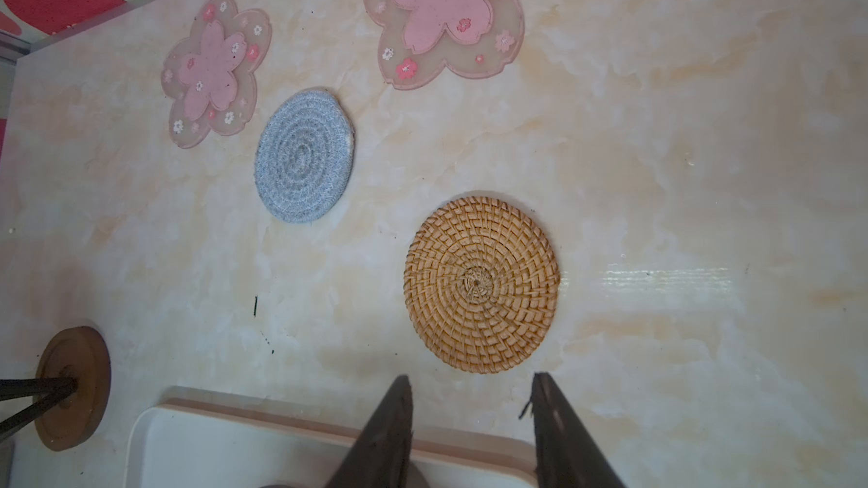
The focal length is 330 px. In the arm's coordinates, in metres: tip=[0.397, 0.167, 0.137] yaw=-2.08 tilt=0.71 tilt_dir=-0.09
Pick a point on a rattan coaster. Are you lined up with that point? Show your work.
Rattan coaster: pixel (481, 264)
Where the gripper would land if it went straight down: (529, 325)
Offset right in the picture ≈ -0.031 m
Offset up in the picture ≈ 0.034 m
Picture right, in the arm's axes = (cos(yaw), sin(yaw)) = (cos(-2.08), sin(-2.08)) = (-0.487, -0.873)
Picture up, in the arm's axes = (-sin(yaw), cos(yaw)) = (0.873, -0.487)
Move = offset right × picture right + offset up × picture up = -0.031 × (-0.487, -0.873) + 0.034 × (0.873, -0.487) = (0.045, 0.011) m
Target = tip + move = (0.397, 0.167) + (0.045, 0.011) = (0.442, 0.178) m
Length of the move = √(0.045² + 0.011²) = 0.046 m
Lined up (within 0.02 m)? 0.046 ≥ 0.02, so no
